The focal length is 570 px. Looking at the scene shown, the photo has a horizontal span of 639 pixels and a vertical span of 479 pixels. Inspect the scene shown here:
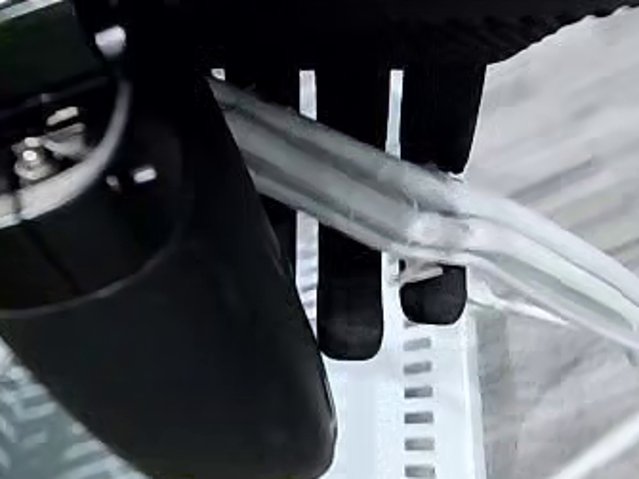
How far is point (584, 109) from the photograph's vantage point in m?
0.69

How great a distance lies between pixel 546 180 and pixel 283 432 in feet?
2.14

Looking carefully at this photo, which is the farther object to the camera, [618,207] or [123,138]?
[618,207]

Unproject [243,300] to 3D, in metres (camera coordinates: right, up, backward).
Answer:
(-0.009, -0.007, -0.065)

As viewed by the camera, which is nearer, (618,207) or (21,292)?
(21,292)

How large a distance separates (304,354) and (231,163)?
2.9 cm

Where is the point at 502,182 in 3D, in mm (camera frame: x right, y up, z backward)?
(214, 68, -677)

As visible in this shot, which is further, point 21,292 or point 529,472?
point 529,472

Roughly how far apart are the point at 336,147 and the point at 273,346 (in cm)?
3.7

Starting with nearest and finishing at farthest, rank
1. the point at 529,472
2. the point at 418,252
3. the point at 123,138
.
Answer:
the point at 123,138 < the point at 418,252 < the point at 529,472

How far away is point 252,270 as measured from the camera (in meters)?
0.07

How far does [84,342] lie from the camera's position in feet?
0.19

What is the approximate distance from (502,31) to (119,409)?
6.0 centimetres

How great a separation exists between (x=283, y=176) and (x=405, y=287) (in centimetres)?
5.1

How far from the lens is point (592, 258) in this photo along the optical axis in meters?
0.11

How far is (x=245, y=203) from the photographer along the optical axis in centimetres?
6.6

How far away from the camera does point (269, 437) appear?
0.252ft

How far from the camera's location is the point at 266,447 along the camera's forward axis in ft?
0.25

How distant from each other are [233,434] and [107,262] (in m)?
0.03

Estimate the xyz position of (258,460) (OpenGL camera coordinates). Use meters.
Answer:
(-0.008, -0.030, -0.078)

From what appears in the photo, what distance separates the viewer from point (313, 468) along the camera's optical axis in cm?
8.6

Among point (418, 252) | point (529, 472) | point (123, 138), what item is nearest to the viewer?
point (123, 138)

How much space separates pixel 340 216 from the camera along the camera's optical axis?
9.6cm
